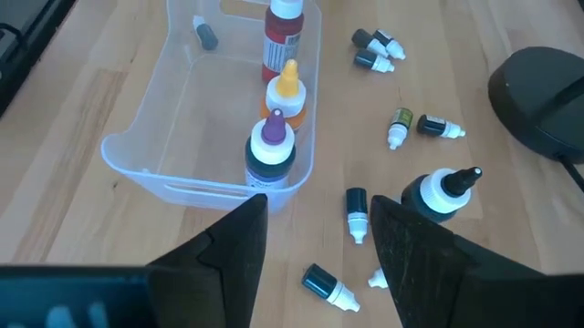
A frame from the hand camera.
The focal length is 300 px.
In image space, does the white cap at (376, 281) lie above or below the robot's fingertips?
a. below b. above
a
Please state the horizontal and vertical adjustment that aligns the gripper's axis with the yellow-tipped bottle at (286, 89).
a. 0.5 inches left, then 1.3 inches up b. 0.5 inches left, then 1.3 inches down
a
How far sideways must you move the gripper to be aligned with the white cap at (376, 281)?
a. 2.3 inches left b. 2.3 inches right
b
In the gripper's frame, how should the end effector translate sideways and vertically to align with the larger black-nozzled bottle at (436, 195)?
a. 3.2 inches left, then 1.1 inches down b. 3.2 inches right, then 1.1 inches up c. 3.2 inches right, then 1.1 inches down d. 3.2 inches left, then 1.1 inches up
c
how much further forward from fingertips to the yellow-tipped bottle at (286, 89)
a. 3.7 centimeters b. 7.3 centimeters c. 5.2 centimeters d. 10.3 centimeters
d
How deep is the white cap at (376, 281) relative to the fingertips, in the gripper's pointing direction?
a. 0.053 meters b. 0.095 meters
b
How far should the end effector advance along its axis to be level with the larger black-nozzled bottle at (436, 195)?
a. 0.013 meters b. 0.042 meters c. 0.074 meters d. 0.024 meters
c
